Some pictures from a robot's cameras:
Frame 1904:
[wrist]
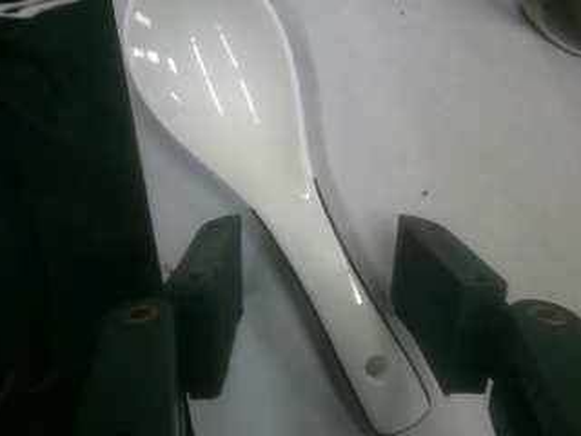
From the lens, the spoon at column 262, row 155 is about 11.7 centimeters away.
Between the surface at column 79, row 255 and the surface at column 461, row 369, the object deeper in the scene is the surface at column 79, row 255.
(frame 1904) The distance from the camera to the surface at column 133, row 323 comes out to 6.1 centimeters.
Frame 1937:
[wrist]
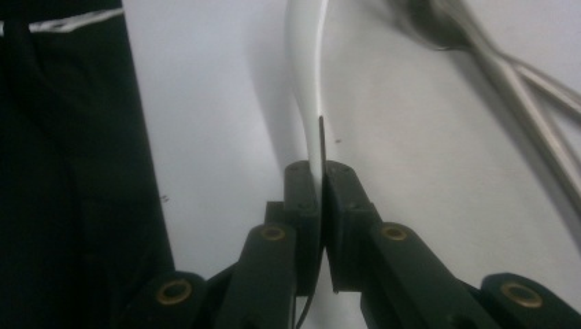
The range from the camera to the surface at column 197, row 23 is 13.7 centimeters.
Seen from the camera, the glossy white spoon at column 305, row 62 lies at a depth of 12.0 centimeters.
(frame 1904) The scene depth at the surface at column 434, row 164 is 11.4 centimeters.
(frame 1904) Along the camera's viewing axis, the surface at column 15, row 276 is 11.9 centimeters out.
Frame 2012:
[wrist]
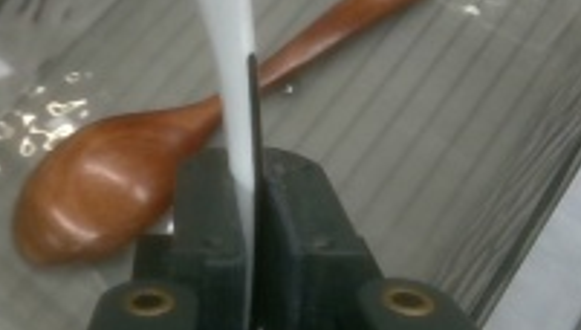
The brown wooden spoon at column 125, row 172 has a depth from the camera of 19.1 centimeters.
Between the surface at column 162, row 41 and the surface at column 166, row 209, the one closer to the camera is the surface at column 166, row 209.
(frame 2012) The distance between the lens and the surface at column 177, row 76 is 22.2 centimeters.
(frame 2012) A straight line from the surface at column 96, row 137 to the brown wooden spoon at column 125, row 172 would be 1.5 centimeters long.
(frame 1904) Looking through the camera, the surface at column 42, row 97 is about 12.5 centimeters away.
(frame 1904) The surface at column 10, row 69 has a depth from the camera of 12.8 centimeters.
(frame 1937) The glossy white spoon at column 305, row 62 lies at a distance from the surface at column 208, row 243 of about 8.3 centimeters.
